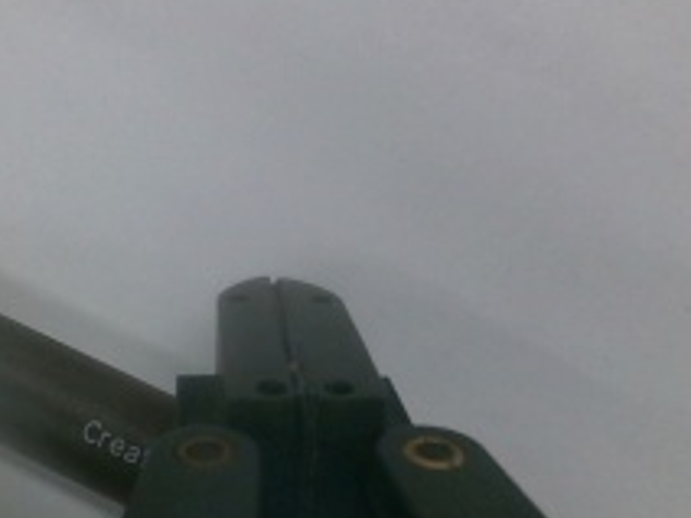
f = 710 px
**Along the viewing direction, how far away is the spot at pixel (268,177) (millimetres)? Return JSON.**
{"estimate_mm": 136}

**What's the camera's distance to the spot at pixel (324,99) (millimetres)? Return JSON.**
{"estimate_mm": 144}

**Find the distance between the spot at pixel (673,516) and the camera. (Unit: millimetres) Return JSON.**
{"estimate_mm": 127}

